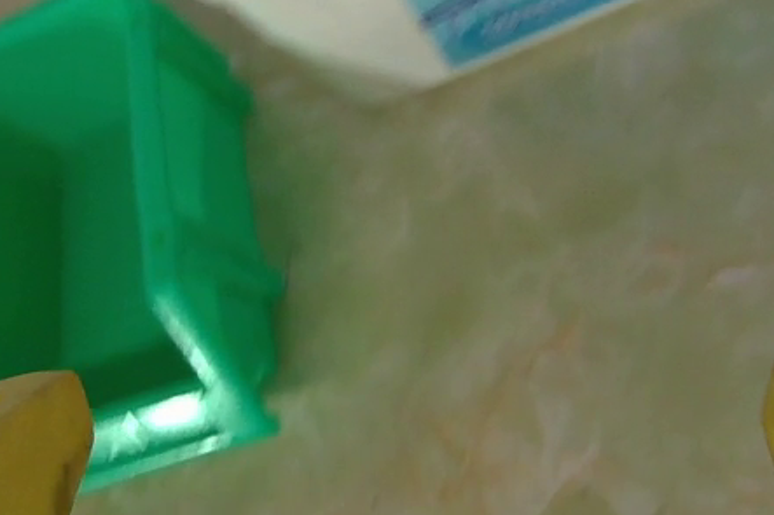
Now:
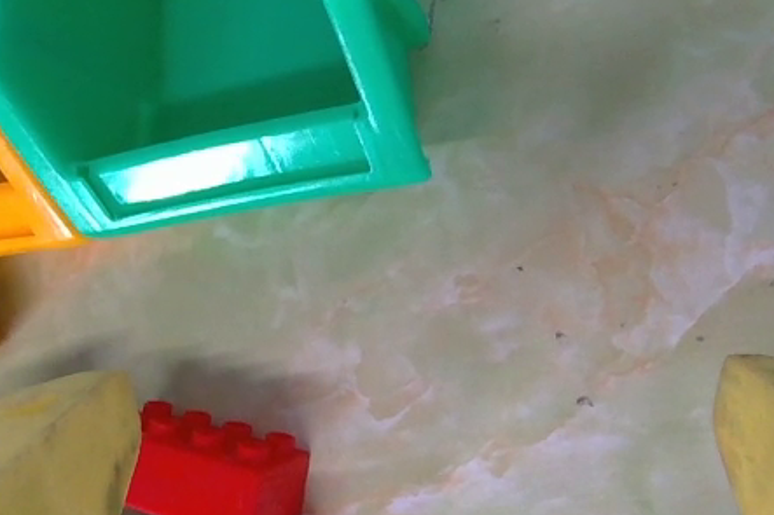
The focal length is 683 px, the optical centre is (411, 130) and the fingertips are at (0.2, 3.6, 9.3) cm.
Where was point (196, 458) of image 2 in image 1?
out of view
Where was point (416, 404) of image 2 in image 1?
out of view
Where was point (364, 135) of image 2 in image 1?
[209, 402]
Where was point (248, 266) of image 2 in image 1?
out of view
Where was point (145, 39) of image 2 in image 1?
[42, 315]
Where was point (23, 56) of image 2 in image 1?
out of view
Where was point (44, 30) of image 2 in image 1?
out of view
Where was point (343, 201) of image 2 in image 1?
[218, 456]
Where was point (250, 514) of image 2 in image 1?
out of view
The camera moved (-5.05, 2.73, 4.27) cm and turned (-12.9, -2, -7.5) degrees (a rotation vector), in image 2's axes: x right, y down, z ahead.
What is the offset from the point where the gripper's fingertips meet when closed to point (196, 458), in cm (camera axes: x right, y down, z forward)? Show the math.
Match in image 1: out of view, so can't triangulate
Depth by eye: about 19.6 cm
Right of the camera = (x - centre x) * depth / focal length = (196 - 411) * 19.6 / 683 = -6.2 cm
Down from the camera = (y - centre y) * depth / focal length = (458 - 130) * 19.6 / 683 = 9.4 cm
From the fingertips = (right, down, depth) - fingertips = (-6.2, 9.4, 19.6) - (0.2, 3.6, 9.3) = (-6.4, 5.8, 10.3) cm
Between the fingers? no
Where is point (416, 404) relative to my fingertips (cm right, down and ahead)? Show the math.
Match in image 1: out of view, so can't triangulate
Depth by eye: about 21.0 cm
Right of the camera = (x - centre x) * depth / focal length = (416 - 411) * 21.0 / 683 = 0.2 cm
Down from the camera = (y - centre y) * depth / focal length = (404 - 130) * 21.0 / 683 = 8.4 cm
From the fingertips = (right, down, depth) - fingertips = (0.2, 8.4, 21.0) - (0.2, 3.6, 9.3) = (0.0, 4.8, 11.7) cm
Between the fingers? no
